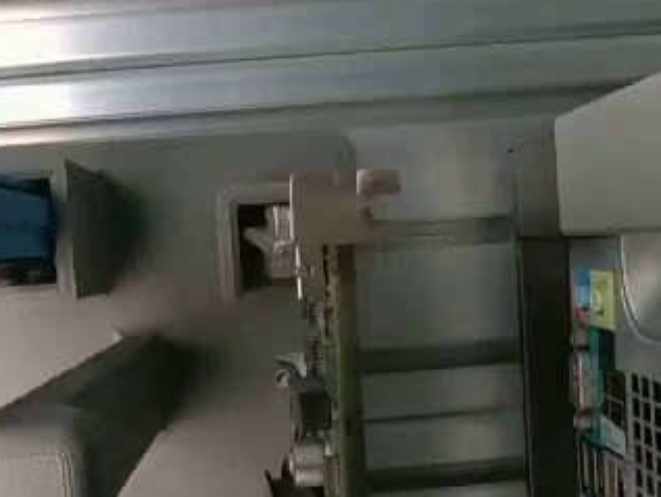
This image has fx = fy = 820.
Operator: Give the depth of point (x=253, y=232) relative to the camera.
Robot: 21.8 centimeters
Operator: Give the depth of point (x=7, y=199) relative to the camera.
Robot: 18.4 centimeters
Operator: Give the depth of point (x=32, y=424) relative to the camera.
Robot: 12.1 centimeters
